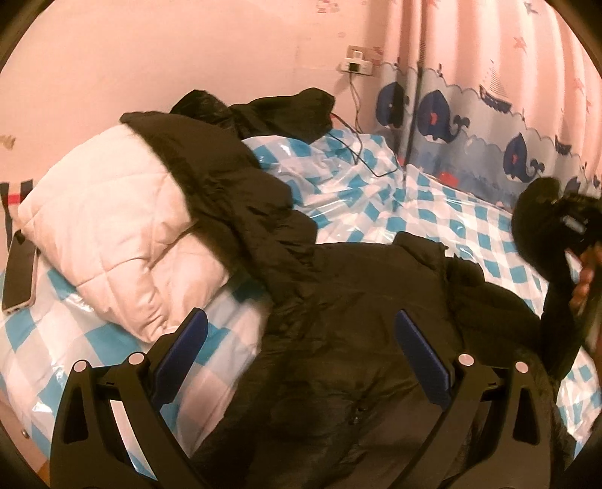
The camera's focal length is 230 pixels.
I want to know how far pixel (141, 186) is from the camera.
~20.0cm
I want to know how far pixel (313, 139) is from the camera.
~53.0cm
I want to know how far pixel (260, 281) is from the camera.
~22.9cm
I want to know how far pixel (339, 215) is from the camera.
~50.9cm
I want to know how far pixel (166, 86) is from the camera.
~41.0cm
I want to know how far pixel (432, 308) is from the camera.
~30.6cm
